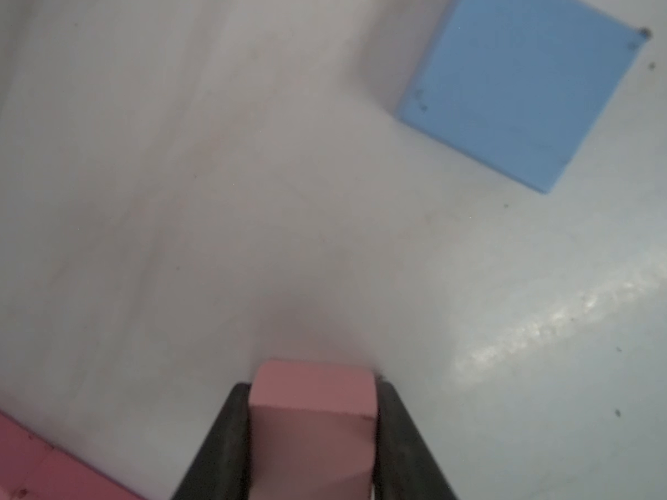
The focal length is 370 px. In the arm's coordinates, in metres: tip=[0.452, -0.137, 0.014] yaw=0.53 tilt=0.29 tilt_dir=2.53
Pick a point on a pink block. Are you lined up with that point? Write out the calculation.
Pink block: pixel (312, 434)
Going straight down, the gripper lands at: (313, 406)
Gap right in the image ≈ 0.001 m
Gap up in the image ≈ 0.003 m
Image right, in the arm's axes = (cos(yaw), sin(yaw)) = (cos(0.53), sin(0.53)) = (0.863, 0.506)
Image up, in the arm's axes = (-sin(yaw), cos(yaw)) = (-0.506, 0.863)
Move = gap right * image right + gap up * image up = 0.001 * (0.863, 0.506) + 0.003 * (-0.506, 0.863) = (-0.001, 0.003) m
Target = tip + move = (0.452, -0.137) + (-0.001, 0.003) = (0.451, -0.134) m
Distance to move = sqrt((-0.001)^2 + 0.003^2) = 0.003 m
Lined up (within 0.02 m)? 0.003 < 0.02, so yes
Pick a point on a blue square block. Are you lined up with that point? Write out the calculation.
Blue square block: pixel (517, 72)
Going straight down, the gripper lands at: (313, 406)
Gap right in the image ≈ 0.036 m
Gap up in the image ≈ 0.075 m
Image right, in the arm's axes = (cos(yaw), sin(yaw)) = (cos(0.53), sin(0.53)) = (0.863, 0.506)
Image up, in the arm's axes = (-sin(yaw), cos(yaw)) = (-0.506, 0.863)
Move = gap right * image right + gap up * image up = 0.036 * (0.863, 0.506) + 0.075 * (-0.506, 0.863) = (-0.007, 0.083) m
Target = tip + move = (0.452, -0.137) + (-0.007, 0.083) = (0.445, -0.054) m
Distance to move = sqrt((-0.007)^2 + 0.083^2) = 0.083 m
Lined up (within 0.02 m)? 0.083 >= 0.02, so no
